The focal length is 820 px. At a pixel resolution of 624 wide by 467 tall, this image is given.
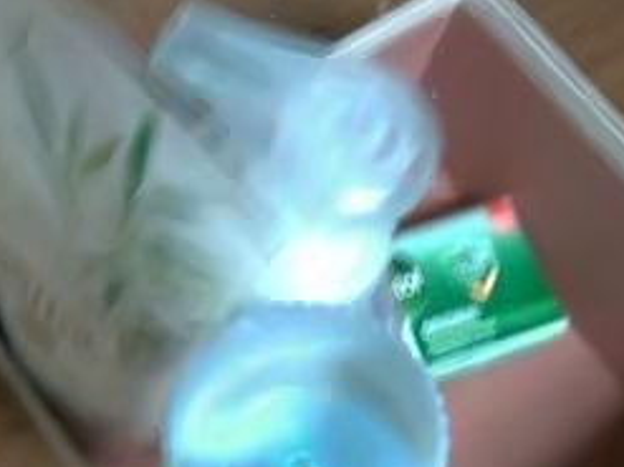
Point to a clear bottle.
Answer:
(309,137)

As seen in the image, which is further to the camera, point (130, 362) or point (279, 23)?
point (279, 23)

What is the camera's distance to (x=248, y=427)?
0.224 ft

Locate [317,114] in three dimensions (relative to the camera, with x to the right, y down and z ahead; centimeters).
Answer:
(0.1, -2.1, 15.3)

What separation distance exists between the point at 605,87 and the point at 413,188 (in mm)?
265

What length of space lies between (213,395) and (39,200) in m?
0.07

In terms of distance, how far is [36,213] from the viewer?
129 mm

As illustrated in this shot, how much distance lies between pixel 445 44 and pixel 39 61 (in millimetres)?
212

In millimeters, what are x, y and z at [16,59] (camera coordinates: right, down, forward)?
(-39, -23, 109)

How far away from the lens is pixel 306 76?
0.506 feet

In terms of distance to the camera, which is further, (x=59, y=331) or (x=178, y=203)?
(x=59, y=331)

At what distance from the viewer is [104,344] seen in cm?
14.6

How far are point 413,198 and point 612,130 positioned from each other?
132 mm

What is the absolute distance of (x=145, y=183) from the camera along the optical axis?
112 mm

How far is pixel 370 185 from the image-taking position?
0.15m

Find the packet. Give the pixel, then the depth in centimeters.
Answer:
(473,294), 30.0 centimeters

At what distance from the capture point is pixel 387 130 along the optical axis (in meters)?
0.16

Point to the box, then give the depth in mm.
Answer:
(612, 263), 292 mm

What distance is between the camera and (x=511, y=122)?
294mm

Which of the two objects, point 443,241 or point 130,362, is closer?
point 130,362
